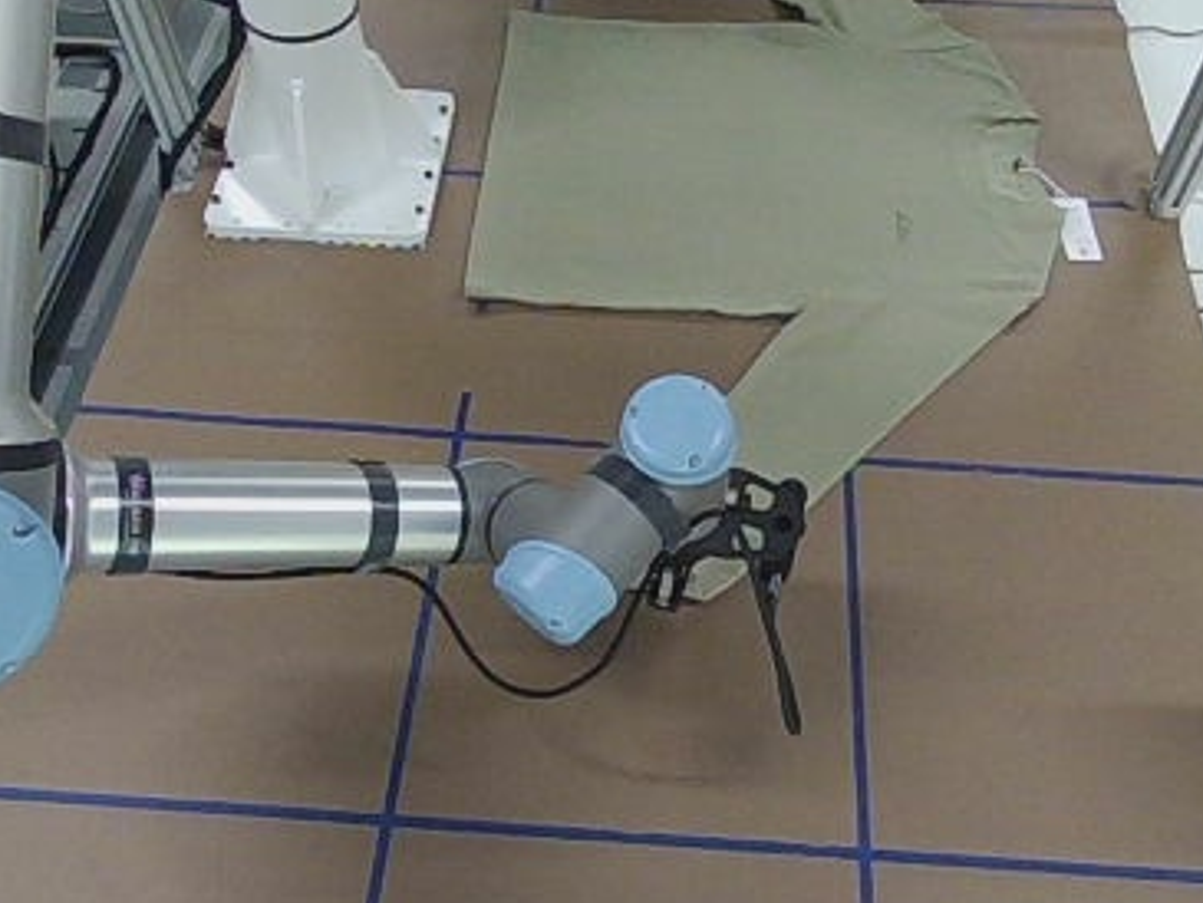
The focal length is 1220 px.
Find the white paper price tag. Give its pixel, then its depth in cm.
(1079, 235), 141.9 cm
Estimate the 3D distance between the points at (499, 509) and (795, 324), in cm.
56.3
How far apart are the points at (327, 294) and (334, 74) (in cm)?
23.7
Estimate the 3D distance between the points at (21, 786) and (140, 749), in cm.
9.9
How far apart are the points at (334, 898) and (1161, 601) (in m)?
0.791
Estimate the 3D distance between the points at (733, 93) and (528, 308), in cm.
45.0
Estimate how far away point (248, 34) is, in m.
1.306
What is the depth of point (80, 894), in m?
0.985
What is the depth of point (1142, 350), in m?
1.323
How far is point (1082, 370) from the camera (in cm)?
130.9
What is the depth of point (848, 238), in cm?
141.8
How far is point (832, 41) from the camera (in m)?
1.625
